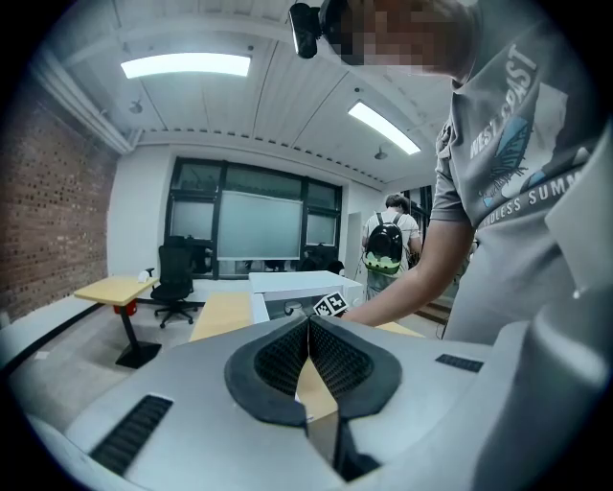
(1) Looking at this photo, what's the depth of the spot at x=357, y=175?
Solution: 3.28 meters
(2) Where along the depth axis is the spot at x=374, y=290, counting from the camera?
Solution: 1.42 meters
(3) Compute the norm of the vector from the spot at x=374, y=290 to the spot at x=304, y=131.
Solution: 2.54 meters
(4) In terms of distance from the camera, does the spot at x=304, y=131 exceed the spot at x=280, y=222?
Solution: no
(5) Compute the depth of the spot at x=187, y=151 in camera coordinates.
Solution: 1.89 meters
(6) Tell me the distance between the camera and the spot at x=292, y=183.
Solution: 3.13 meters
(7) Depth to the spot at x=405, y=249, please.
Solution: 1.23 meters
